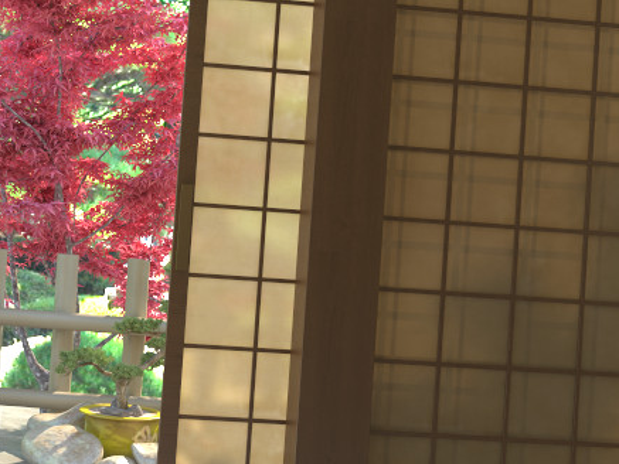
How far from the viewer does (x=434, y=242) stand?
4518 millimetres

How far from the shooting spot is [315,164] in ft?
14.2

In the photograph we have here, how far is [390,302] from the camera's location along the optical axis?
4.49m

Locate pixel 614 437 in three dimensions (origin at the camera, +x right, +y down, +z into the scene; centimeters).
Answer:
(107, 73, 467)

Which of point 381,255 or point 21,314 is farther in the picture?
point 21,314

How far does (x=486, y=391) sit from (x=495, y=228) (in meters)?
0.57

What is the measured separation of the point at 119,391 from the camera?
6.37 metres

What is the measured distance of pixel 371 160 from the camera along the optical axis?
14.3 feet

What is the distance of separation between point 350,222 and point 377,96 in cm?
44

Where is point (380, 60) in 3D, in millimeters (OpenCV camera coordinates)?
(243, -595, 4367)

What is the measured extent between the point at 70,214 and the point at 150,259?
0.79m

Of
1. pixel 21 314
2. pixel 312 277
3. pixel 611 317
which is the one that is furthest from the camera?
pixel 21 314

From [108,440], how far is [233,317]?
2.01 metres

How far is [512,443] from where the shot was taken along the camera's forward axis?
459cm

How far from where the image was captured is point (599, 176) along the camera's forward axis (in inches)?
183

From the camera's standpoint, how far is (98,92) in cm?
1048

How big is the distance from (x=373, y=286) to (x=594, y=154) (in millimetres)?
959

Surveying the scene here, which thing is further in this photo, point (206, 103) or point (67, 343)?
point (67, 343)

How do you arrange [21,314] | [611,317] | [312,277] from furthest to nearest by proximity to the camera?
[21,314] > [611,317] > [312,277]

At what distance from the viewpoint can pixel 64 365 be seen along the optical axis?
20.7ft

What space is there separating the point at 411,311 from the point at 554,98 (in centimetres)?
92

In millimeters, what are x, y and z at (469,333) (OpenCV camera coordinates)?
(558, 354, 4554)

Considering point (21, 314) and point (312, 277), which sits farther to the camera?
point (21, 314)
